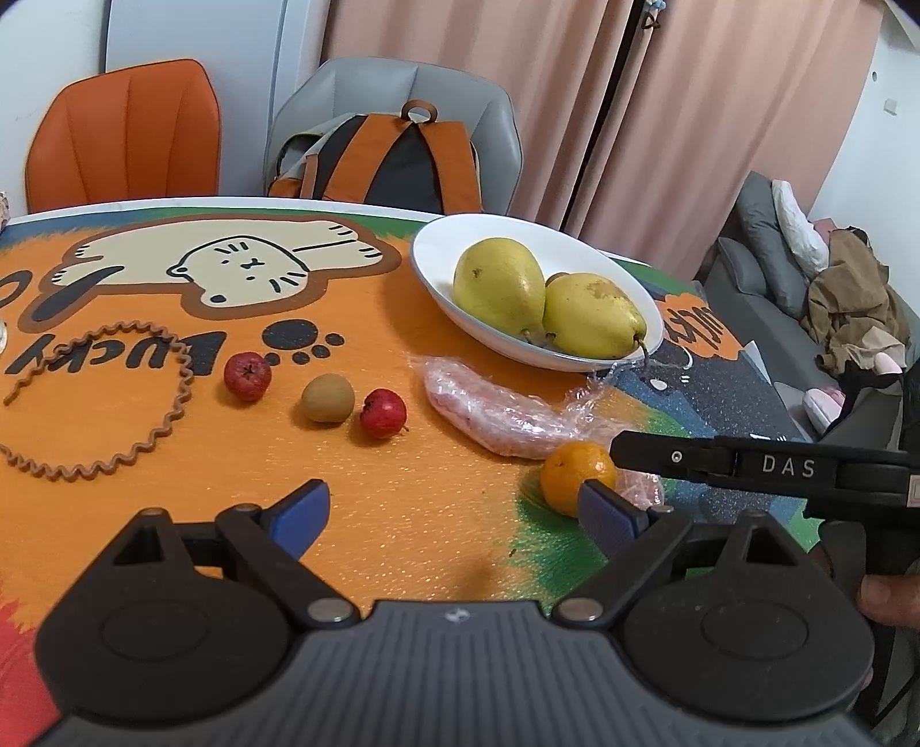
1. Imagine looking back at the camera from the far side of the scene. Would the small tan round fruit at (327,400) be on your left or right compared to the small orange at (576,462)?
Right
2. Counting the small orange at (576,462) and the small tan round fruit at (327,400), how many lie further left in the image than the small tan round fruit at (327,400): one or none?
None
